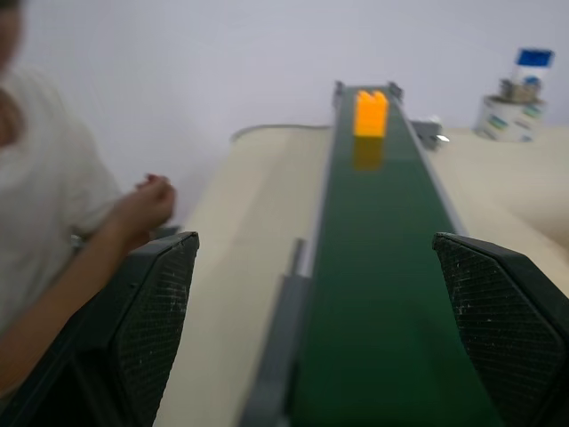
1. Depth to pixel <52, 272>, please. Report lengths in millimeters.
about 513 millimeters
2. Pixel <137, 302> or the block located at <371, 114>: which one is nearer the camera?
pixel <137, 302>
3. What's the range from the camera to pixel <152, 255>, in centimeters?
about 7.7 centimeters
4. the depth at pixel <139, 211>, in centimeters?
about 52.9 centimeters
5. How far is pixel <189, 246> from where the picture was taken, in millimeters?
about 99 millimeters
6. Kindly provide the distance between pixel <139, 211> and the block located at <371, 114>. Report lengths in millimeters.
about 364 millimeters
